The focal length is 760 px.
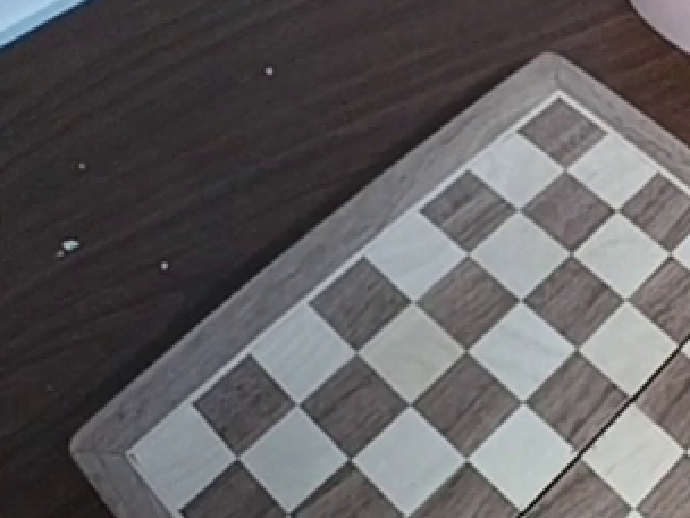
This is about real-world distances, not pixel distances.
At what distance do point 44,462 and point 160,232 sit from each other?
4.75 inches

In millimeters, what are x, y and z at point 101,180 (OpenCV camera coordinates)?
(-127, -42, 385)

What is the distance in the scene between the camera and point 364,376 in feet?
0.953

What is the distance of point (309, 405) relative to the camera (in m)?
0.287

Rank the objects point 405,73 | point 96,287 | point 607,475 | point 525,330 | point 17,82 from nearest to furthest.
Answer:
point 607,475 → point 525,330 → point 96,287 → point 405,73 → point 17,82

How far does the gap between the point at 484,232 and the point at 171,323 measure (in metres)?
0.144

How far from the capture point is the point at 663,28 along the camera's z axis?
15.38 inches

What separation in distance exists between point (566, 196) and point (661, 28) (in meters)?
0.151

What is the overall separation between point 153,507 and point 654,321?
0.210 metres

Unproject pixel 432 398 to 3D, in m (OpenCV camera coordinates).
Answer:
(0.033, 0.052, 0.282)

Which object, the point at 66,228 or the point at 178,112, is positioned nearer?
the point at 66,228

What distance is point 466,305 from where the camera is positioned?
30.0 cm

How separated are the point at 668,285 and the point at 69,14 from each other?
38.9 cm

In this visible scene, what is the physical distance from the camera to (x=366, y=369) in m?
0.292

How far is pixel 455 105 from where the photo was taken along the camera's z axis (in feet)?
1.247

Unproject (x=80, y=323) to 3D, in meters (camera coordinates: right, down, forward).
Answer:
(-0.125, 0.028, 0.346)

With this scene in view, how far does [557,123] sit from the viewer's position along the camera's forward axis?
339 millimetres

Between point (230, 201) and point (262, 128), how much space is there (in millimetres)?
45

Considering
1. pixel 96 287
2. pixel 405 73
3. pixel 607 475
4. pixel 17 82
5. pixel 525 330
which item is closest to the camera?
pixel 607 475

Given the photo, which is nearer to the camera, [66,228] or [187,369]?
[187,369]

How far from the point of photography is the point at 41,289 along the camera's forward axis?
0.358 m

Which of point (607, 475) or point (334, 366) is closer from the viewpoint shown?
point (607, 475)

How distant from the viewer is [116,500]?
10.95 inches
